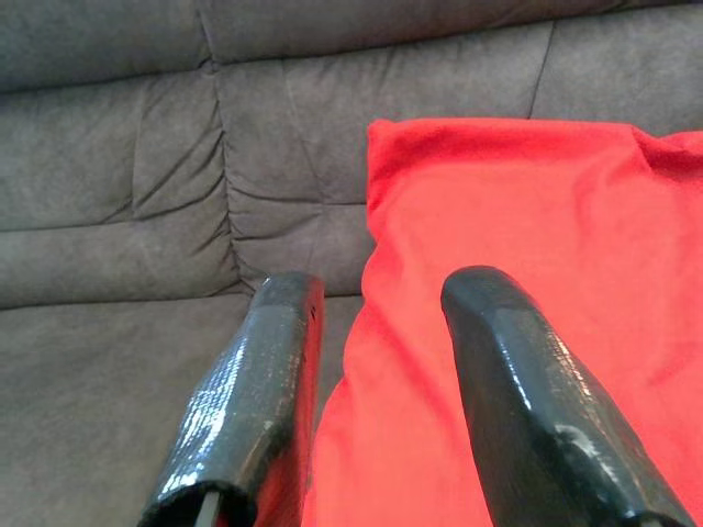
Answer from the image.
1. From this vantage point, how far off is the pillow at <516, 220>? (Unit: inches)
16.7in.
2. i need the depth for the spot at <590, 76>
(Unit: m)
0.480m.
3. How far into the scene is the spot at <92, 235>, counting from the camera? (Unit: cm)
62.8cm.
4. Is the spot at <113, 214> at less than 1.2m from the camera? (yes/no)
Yes.
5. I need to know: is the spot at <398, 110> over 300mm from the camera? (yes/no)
Yes.
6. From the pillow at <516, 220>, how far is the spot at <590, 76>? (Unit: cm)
19.8cm.
